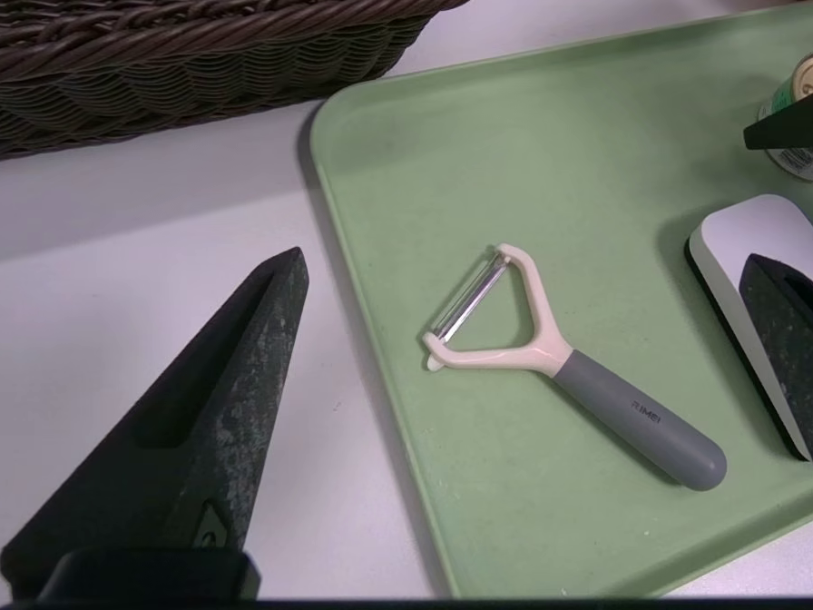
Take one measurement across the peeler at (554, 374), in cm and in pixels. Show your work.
Real size ≈ 13.3 cm
Endpoints: (458, 295), (690, 488)
Size in the image = √((690 - 458)² + (488 - 295)²) = 302 px
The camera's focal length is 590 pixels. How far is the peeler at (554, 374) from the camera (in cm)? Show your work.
Depth = focal length · real size / size in the image = 590 · 13.3 / 302 = 26.0 cm
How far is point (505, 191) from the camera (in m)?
0.30
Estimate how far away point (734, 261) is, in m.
0.28
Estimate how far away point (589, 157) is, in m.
0.32
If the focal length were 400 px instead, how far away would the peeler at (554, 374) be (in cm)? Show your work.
Depth = focal length · real size / size in the image = 400 · 13.3 / 302 = 17.6 cm
